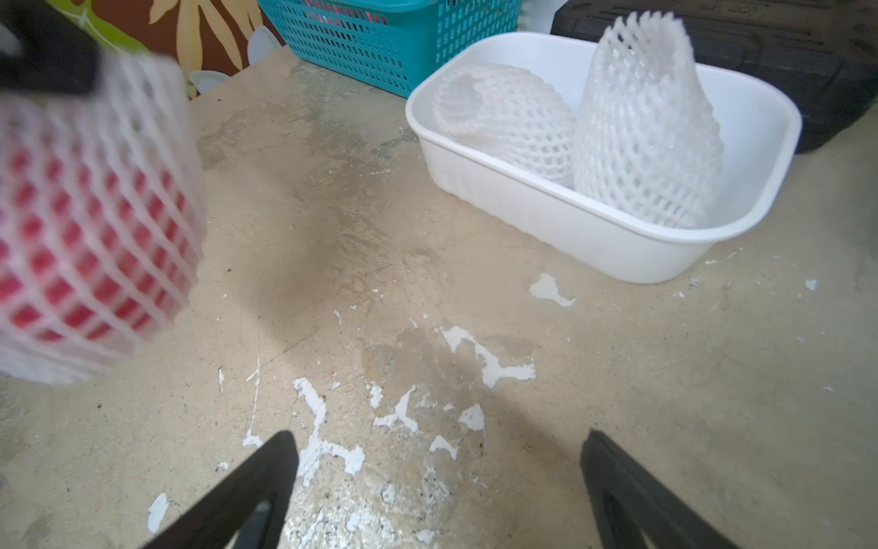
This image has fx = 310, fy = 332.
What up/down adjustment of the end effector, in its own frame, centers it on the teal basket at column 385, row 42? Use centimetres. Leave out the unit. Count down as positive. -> -14.4
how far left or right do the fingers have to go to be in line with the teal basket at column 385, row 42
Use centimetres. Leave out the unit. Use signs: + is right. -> -5.6
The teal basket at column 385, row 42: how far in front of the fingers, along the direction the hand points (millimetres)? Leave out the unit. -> 317
